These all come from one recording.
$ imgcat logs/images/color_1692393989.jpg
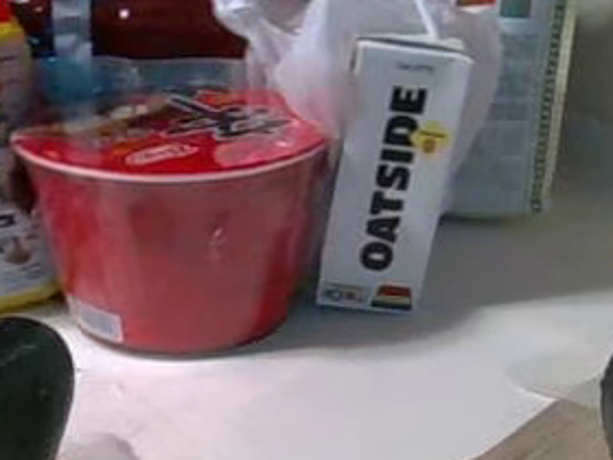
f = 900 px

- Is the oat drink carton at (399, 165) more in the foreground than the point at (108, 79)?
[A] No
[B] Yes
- [B]
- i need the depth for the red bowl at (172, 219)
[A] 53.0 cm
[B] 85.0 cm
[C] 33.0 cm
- [C]
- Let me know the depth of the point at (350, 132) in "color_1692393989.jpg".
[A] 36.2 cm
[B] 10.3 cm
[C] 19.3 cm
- [A]
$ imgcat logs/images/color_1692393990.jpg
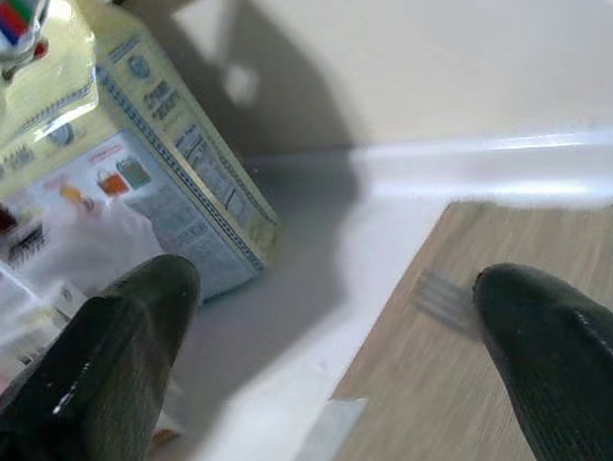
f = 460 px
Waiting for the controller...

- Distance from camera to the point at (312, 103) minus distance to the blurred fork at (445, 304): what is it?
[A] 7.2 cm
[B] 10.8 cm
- [B]
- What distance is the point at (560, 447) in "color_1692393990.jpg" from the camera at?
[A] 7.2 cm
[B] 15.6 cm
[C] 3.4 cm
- [A]
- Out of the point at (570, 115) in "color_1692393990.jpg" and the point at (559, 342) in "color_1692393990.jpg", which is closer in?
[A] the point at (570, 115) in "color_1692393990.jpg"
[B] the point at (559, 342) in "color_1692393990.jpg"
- [B]
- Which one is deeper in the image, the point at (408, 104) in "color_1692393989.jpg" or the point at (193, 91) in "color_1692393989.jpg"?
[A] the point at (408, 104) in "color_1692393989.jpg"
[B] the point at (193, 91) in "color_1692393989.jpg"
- [B]
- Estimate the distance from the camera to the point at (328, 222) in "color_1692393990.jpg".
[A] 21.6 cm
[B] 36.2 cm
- [B]
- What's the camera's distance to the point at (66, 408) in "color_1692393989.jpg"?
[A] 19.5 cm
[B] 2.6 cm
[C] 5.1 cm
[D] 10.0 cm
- [D]
